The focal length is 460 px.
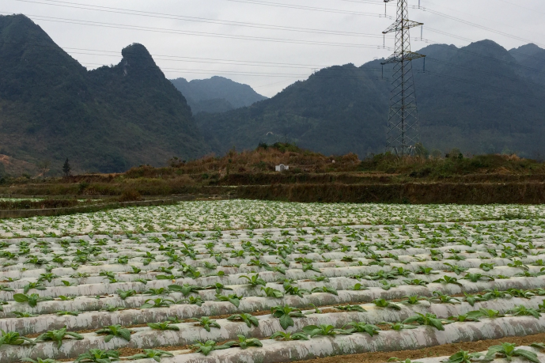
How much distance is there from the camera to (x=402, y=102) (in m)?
39.9

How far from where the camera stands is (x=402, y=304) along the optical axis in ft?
19.8

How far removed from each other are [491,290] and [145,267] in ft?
19.3

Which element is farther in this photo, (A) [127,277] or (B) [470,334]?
(A) [127,277]

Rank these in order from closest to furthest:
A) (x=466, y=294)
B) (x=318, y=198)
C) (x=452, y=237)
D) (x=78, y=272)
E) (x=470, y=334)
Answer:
(x=470, y=334) → (x=466, y=294) → (x=78, y=272) → (x=452, y=237) → (x=318, y=198)

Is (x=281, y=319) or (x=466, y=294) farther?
(x=466, y=294)

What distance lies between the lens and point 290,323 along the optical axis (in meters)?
5.33

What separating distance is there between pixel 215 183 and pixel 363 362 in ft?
128

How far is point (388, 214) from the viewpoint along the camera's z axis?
60.3ft

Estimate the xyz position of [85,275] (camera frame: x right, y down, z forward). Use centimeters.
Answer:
(-328, 165, 790)

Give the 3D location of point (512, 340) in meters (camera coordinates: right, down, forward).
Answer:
(2.70, 1.79, 5.28)

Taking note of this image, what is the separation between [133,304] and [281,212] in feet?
47.9

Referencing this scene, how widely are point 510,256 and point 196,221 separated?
412 inches

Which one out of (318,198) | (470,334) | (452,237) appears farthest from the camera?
(318,198)

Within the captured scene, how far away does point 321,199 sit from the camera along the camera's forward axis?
3084 cm

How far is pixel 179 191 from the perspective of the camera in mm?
38276

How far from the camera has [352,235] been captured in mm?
12062

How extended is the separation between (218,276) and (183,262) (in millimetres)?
1232

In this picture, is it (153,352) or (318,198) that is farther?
(318,198)

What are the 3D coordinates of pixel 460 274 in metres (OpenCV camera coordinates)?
(3.21, 1.60, 7.98)

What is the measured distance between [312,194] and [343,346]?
87.6 ft

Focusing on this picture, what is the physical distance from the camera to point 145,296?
6.58m

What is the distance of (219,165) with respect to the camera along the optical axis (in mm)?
52702
